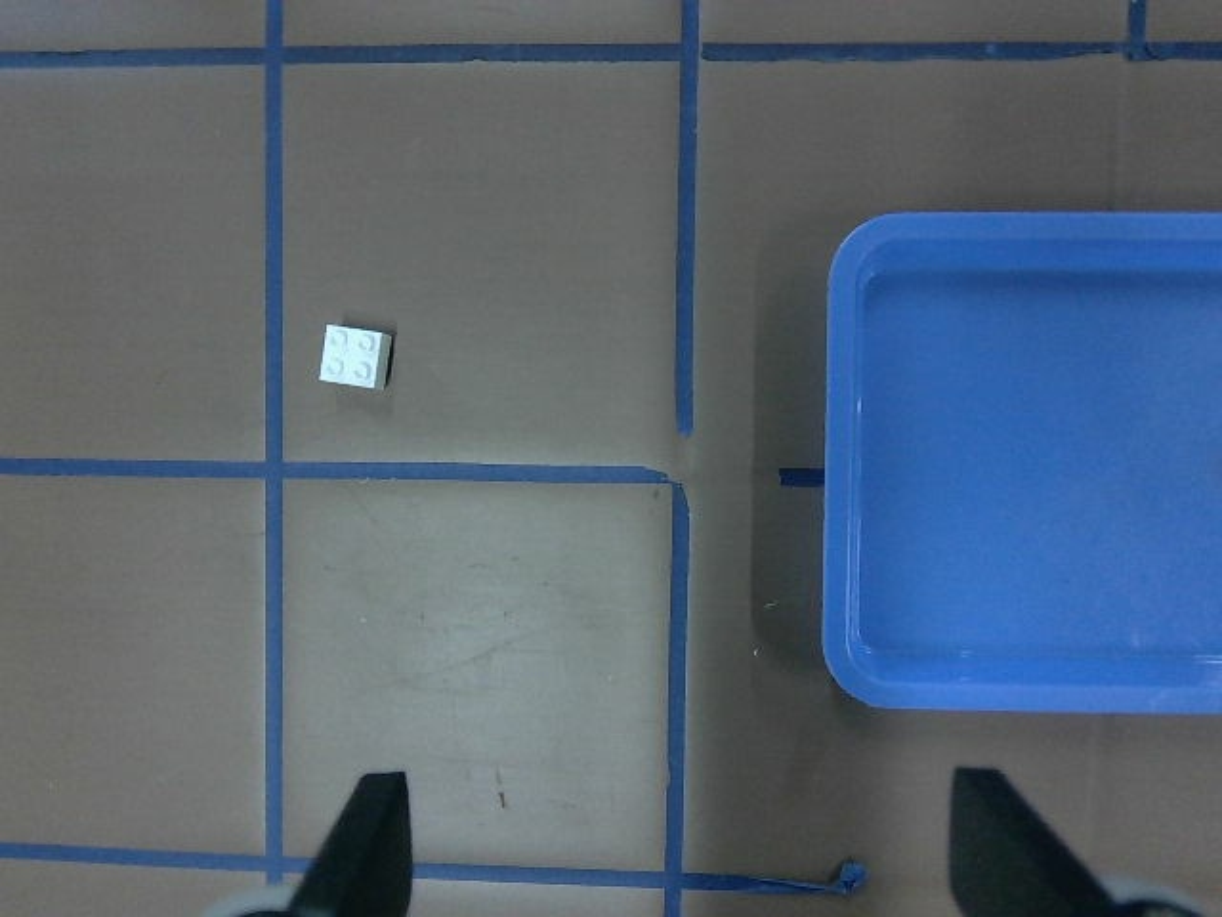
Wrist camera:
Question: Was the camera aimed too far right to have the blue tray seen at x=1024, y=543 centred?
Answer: No

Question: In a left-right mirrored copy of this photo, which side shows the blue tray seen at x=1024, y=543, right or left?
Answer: Left

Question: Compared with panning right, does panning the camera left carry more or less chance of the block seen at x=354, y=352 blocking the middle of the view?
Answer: More

